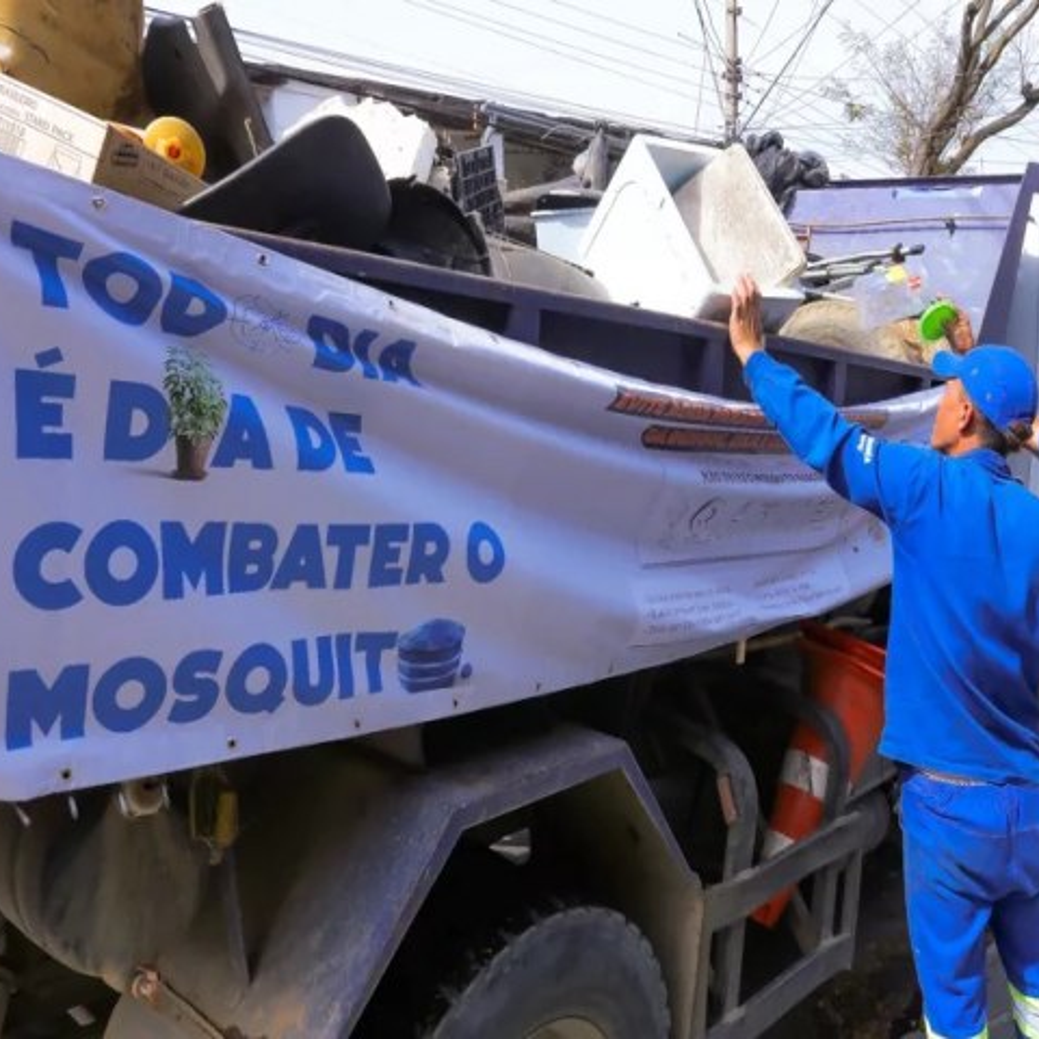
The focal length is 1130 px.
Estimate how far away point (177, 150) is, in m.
2.244
